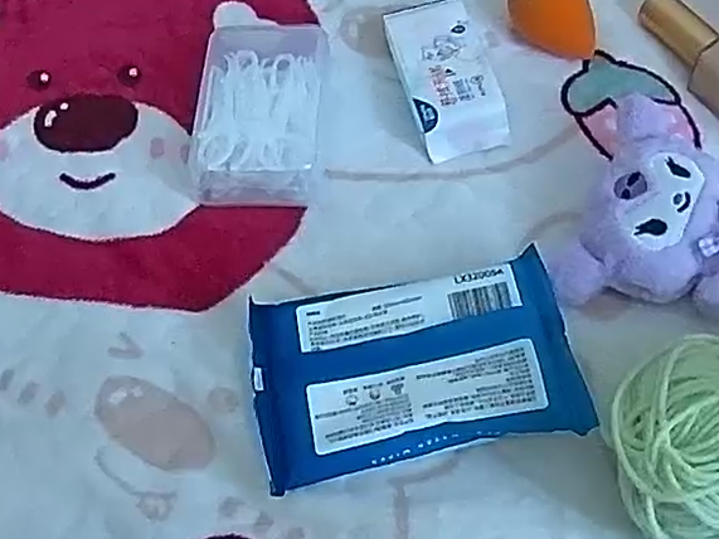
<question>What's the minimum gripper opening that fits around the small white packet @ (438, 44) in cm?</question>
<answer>approximately 4.2 cm</answer>
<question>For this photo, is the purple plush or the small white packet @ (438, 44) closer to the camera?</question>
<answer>the purple plush</answer>
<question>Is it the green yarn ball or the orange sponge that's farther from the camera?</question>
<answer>the orange sponge</answer>
